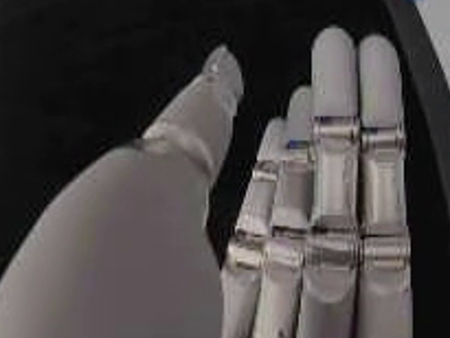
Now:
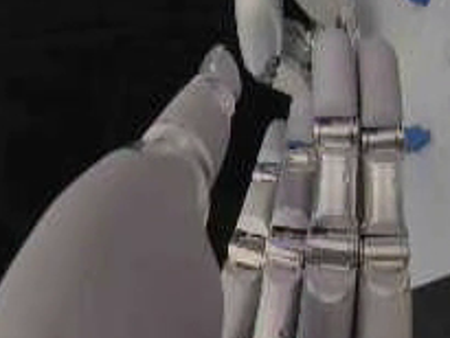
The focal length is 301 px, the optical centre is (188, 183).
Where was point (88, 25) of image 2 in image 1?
[137, 25]
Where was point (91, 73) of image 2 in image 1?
[147, 73]
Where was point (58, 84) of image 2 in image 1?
[114, 88]
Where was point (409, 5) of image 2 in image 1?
out of view
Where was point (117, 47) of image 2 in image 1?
[170, 43]
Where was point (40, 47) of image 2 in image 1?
[91, 54]
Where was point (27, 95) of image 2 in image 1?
[84, 103]
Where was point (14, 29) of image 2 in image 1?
[61, 40]
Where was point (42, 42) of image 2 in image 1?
[92, 49]
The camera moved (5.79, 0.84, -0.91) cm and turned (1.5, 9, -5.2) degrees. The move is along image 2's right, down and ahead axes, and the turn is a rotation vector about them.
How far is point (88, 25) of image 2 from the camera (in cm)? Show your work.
Match in image 1: (137, 25)
Lens distortion: too large to triangulate
Depth by eye ≈ 94.1 cm
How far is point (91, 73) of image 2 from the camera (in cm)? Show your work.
Match in image 1: (147, 73)
Lens distortion: too large to triangulate
Depth by eye ≈ 86.3 cm
